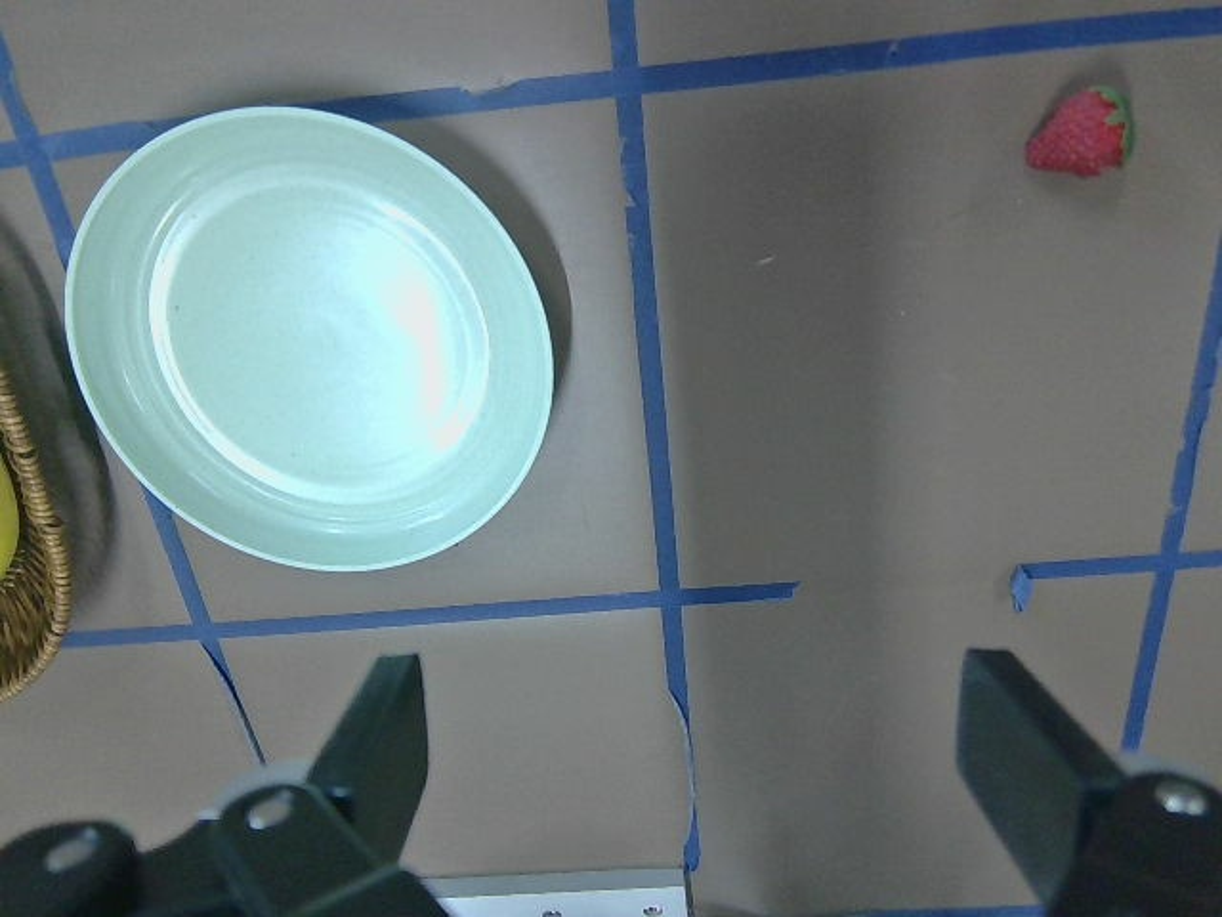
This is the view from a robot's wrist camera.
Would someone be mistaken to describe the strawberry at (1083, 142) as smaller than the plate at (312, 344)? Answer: no
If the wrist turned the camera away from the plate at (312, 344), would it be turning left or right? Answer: right
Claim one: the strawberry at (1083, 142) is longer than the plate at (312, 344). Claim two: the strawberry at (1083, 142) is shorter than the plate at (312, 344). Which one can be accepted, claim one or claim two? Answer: claim two
